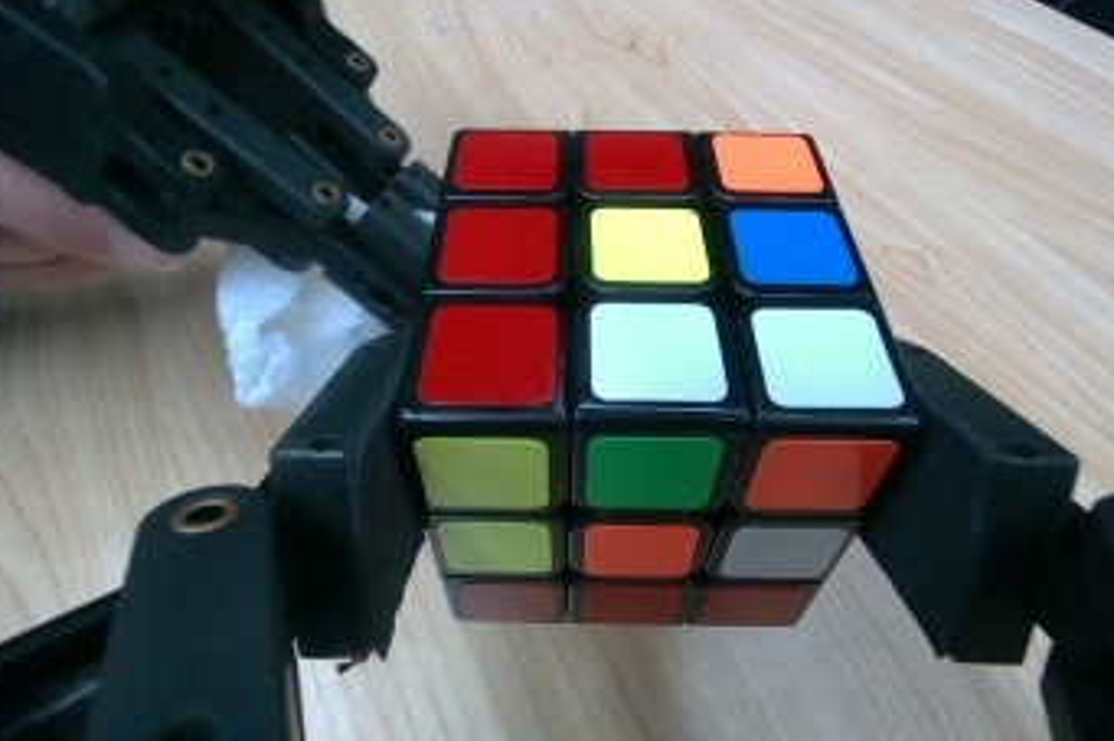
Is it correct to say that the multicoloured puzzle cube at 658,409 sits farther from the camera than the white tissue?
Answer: no
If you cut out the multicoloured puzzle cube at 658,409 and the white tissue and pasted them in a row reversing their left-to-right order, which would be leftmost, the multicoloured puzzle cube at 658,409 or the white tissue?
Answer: the multicoloured puzzle cube
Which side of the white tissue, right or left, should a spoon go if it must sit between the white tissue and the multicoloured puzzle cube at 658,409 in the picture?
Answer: right
